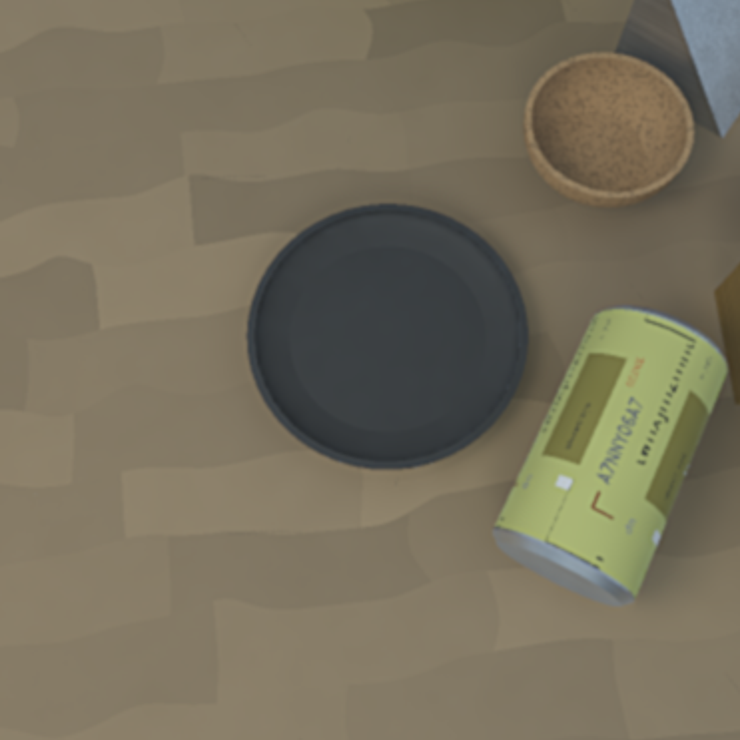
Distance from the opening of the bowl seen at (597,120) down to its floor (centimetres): 3 cm
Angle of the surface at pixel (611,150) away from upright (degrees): 90°
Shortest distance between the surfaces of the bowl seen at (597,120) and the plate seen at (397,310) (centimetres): 5 cm
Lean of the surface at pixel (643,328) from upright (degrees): 67°
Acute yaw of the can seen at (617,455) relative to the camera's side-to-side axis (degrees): 62°
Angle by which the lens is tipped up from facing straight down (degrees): 17°
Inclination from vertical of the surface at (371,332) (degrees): 90°
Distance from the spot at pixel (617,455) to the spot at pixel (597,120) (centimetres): 21 cm
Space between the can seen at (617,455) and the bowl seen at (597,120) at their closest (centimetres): 6 cm
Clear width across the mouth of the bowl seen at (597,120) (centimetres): 8 cm
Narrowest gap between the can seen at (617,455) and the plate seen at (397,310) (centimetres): 2 cm
